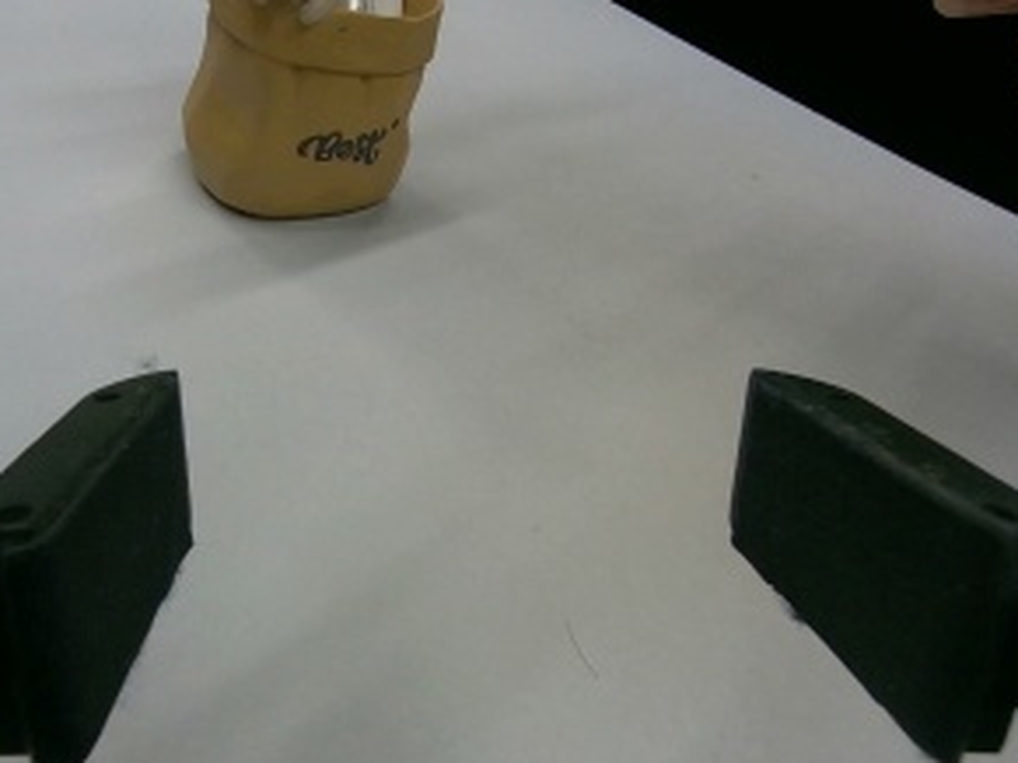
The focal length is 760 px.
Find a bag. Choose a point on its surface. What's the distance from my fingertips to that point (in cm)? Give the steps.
Where the fingertips would meet: at (466, 411), depth ≈ 11.4 cm
Bag: at (302, 92), depth ≈ 24.3 cm
Forward = object depth - fingertip depth = 24.3 - 11.4 = 12.9 cm
Right of the fingertips ≈ -4.1 cm
Down from the fingertips ≈ -9.4 cm
Straight-line distance = sqrt(forward^2 + right^2 + down^2) = sqrt(12.9^2 + (-4.1)^2 + (-9.4)^2) = 16.5 cm
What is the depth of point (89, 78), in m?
0.322
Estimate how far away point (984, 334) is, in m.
0.351
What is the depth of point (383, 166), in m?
0.279
